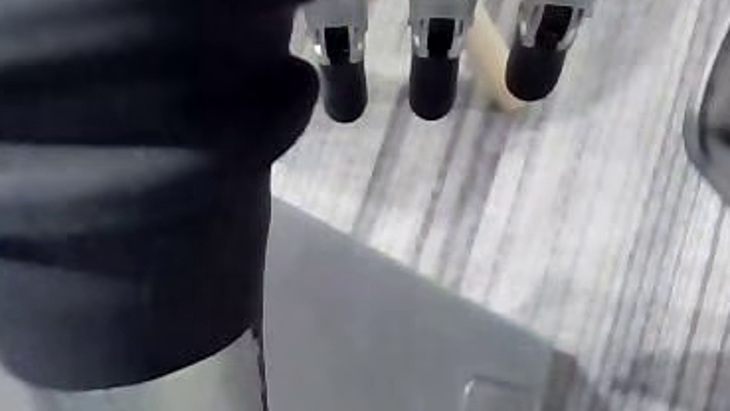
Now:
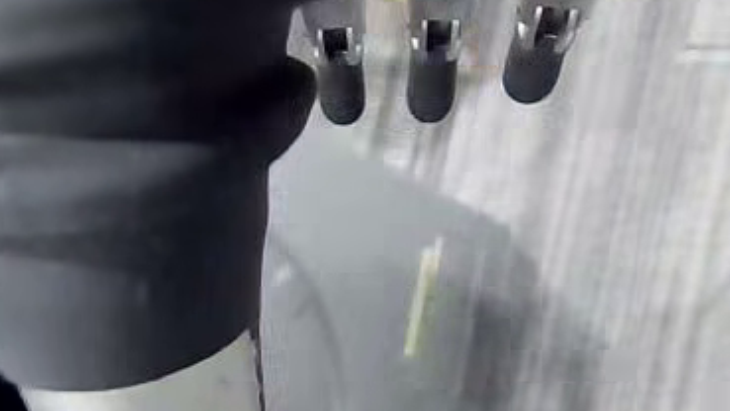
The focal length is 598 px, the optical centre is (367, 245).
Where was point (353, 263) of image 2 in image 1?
out of view
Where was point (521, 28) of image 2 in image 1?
on the gripper
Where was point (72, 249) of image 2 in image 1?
on the gripper
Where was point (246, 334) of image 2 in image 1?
on the gripper
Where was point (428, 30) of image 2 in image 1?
on the gripper
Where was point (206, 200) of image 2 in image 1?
on the gripper
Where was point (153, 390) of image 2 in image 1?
on the gripper
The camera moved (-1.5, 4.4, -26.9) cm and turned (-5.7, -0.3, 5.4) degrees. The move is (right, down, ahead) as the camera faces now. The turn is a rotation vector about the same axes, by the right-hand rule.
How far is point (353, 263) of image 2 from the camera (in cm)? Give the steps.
Same point in image 1: out of view, so can't triangulate
Depth by eye ≈ 40.9 cm
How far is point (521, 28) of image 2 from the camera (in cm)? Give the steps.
Same point in image 1: it moves with the camera, so can't triangulate
Depth by eye ≈ 14.5 cm
